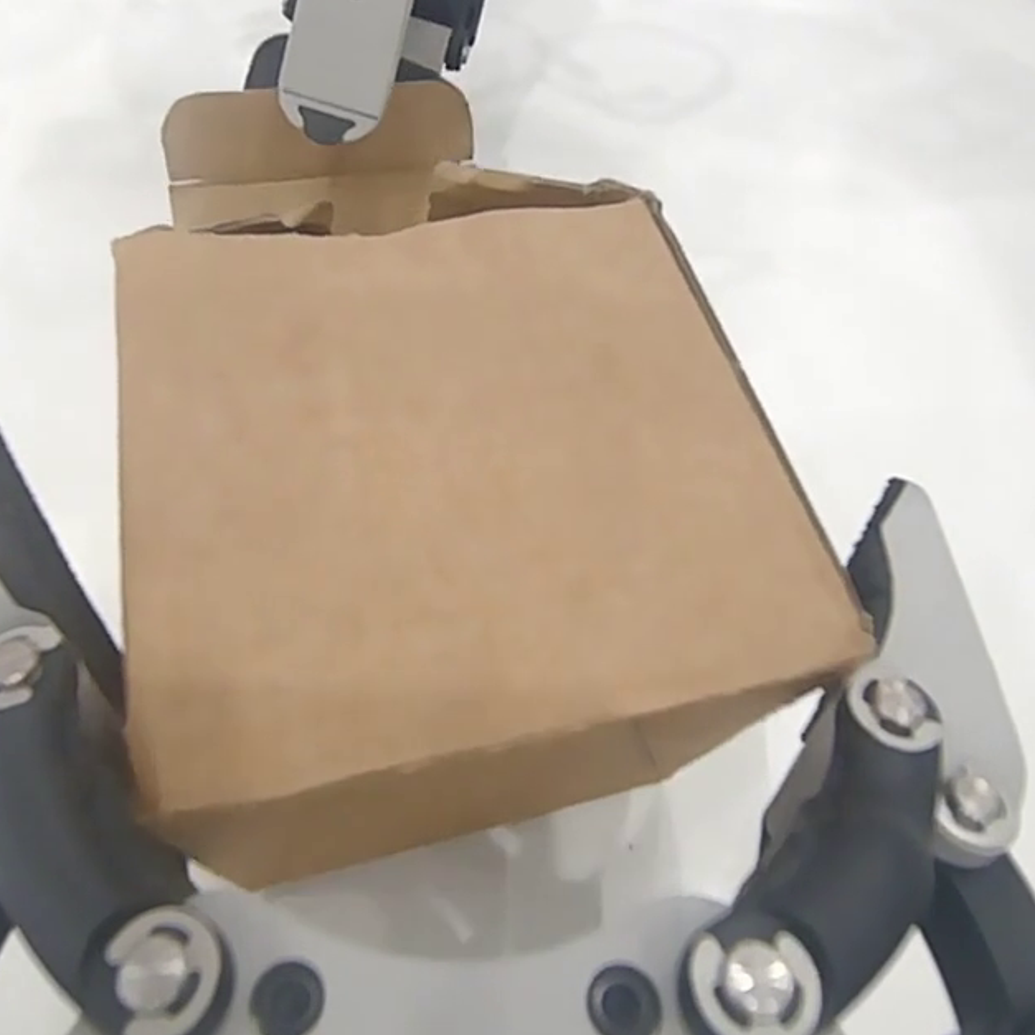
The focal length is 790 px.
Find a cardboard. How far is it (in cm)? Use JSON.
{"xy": [469, 532], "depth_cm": 9.3}
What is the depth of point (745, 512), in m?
0.096
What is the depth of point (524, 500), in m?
0.096
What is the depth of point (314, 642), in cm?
8.4
